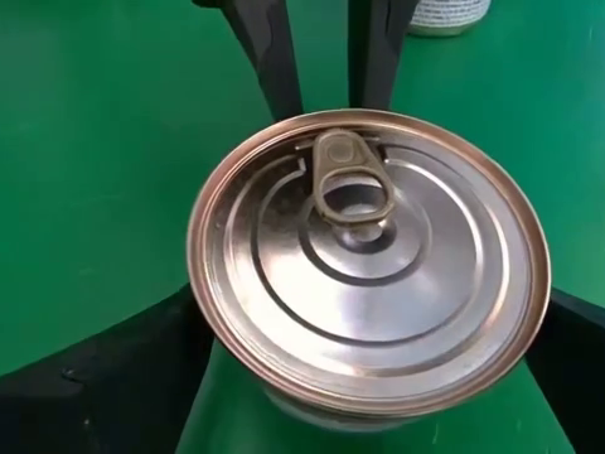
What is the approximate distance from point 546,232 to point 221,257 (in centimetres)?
11.8

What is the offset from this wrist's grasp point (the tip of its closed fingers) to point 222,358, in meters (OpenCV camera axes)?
(-0.039, 0.019, 0.009)

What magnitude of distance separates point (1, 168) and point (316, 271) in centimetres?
14.0

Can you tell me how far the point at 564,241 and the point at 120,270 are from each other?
0.15m

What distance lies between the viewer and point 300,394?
71 mm

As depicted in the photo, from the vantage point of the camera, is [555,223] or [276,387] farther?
[555,223]

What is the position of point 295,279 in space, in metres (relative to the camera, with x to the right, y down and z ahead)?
(-0.001, 0.011, 0.085)

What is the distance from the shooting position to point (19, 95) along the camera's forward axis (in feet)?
0.60

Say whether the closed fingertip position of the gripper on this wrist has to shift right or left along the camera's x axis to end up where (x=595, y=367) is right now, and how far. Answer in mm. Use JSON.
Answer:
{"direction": "right", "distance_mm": 39}

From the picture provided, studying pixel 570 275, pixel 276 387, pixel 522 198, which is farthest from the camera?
pixel 570 275

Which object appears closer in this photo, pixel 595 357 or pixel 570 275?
pixel 595 357

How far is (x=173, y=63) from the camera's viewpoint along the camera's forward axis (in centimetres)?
19.7

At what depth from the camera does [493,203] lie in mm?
95

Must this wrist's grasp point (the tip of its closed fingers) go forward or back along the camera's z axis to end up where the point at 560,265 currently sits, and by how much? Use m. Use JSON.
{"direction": "forward", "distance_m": 0.026}

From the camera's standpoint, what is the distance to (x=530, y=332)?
0.255 feet

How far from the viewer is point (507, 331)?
7.7 cm

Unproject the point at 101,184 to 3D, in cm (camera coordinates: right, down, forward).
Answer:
(-7.4, -1.6, 15.4)

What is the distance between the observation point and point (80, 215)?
0.479 ft

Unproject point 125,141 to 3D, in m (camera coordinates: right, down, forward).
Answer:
(-0.071, -0.034, 0.167)

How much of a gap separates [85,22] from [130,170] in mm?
115

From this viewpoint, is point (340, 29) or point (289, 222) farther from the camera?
point (340, 29)

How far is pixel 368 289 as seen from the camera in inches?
3.30

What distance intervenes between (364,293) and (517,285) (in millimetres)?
32

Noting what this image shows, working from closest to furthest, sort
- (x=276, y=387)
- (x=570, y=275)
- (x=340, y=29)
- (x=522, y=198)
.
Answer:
1. (x=276, y=387)
2. (x=522, y=198)
3. (x=570, y=275)
4. (x=340, y=29)

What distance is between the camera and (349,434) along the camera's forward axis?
0.10m

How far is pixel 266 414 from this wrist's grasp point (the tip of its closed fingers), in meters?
0.04

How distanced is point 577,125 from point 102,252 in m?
0.20
